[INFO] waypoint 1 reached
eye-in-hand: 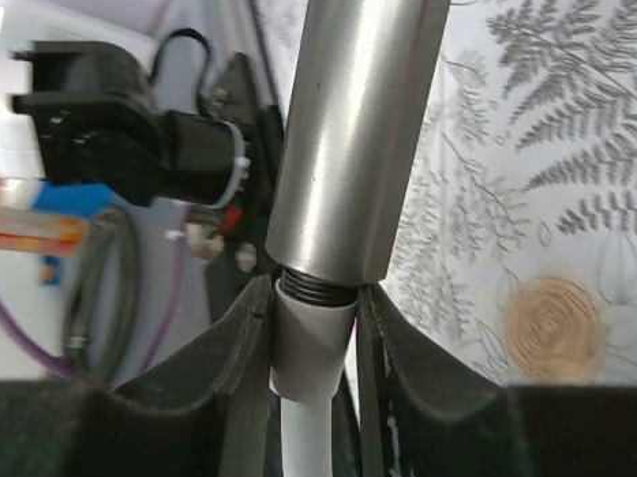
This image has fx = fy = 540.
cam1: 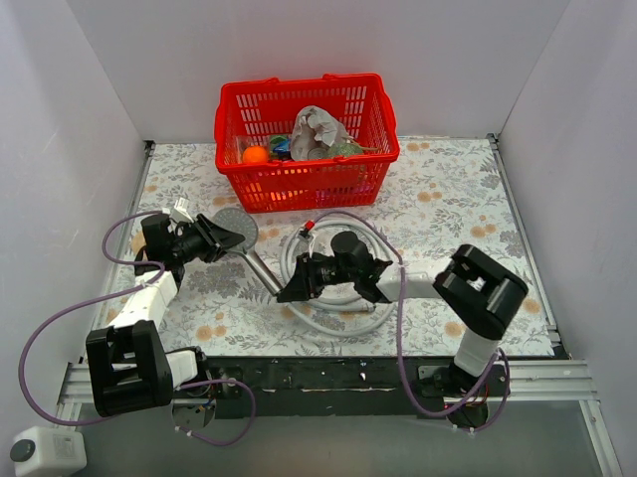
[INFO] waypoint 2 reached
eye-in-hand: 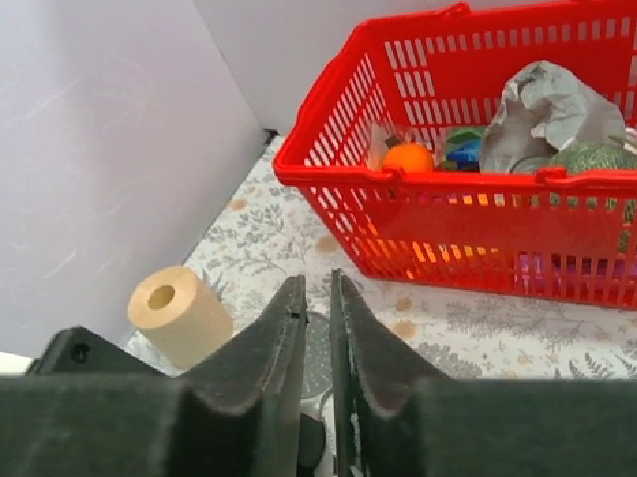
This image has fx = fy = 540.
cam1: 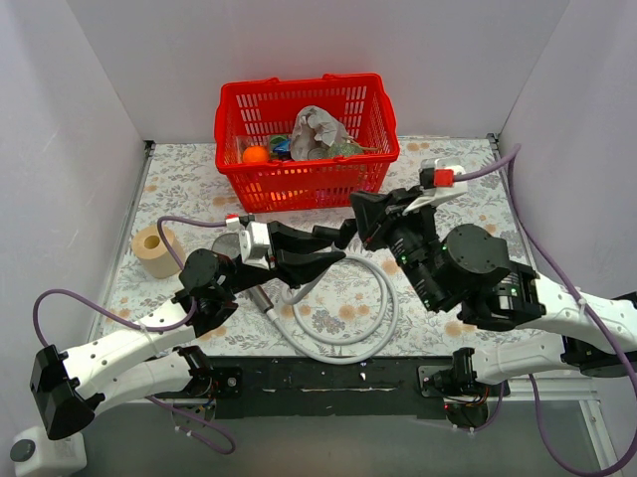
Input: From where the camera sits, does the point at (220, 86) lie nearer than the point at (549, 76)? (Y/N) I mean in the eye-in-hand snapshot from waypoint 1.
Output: N.
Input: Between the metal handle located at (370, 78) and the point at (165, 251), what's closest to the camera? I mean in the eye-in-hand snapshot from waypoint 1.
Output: The metal handle located at (370, 78).
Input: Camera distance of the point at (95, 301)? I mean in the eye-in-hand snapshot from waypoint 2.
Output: 33.2 inches.
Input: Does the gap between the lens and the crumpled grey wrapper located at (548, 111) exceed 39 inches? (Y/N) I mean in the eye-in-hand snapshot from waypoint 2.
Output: N.
